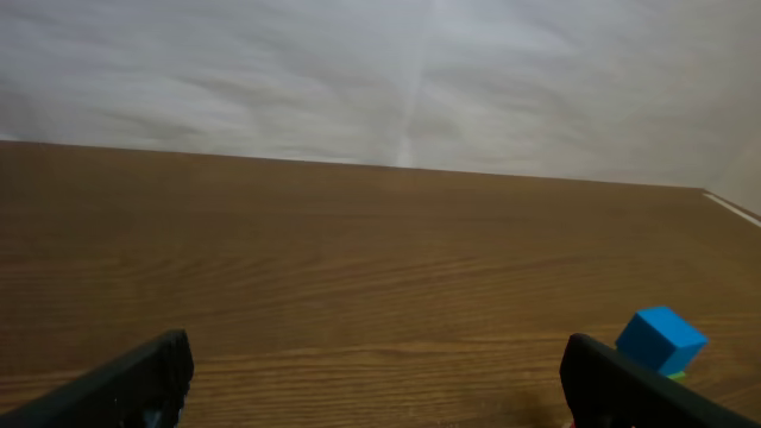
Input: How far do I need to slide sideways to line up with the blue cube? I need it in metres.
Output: 0.203 right
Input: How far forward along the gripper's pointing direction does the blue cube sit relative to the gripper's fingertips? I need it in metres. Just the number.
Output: 0.151
